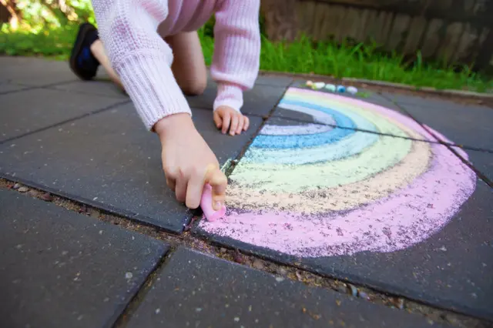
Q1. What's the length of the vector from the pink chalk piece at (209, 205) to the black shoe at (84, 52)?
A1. ~32.3 inches

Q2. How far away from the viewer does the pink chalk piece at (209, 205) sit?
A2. 15.1 inches or so.

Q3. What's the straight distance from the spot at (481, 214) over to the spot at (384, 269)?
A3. I get 7.1 inches.

